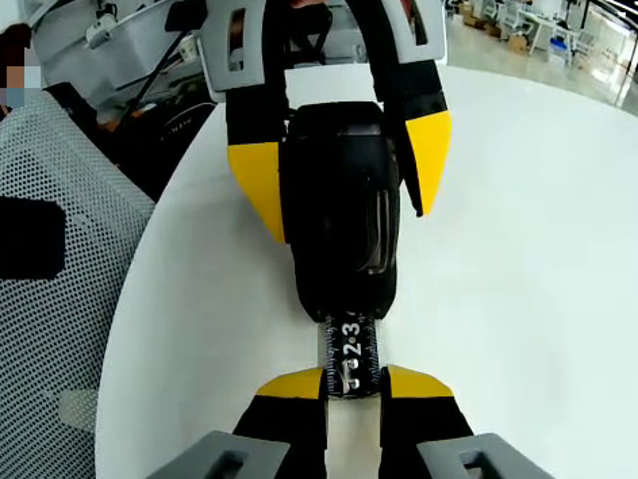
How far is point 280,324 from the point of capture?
14.4 centimetres

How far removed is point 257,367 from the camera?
0.131m

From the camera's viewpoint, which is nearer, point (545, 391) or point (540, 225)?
point (545, 391)

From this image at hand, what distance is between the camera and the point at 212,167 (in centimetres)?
22.9

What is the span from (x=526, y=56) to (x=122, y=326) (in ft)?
13.184

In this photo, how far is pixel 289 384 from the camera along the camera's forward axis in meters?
0.088

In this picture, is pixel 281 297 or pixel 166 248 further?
pixel 166 248

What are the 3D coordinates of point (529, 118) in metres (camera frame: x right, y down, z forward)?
(0.245, -0.143, 0.248)

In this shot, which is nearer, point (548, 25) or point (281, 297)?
point (281, 297)

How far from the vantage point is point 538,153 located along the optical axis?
0.686 feet

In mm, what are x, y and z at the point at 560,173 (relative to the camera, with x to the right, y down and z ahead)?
(222, -59, 191)

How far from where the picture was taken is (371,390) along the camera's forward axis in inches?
4.16

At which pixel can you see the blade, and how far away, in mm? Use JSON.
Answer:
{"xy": [352, 359], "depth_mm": 114}

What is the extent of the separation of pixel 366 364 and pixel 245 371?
0.202 feet

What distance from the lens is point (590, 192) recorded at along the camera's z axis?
17.4 centimetres

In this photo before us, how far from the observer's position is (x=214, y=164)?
9.11 inches

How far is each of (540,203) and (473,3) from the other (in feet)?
15.087

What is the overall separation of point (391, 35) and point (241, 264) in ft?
0.469
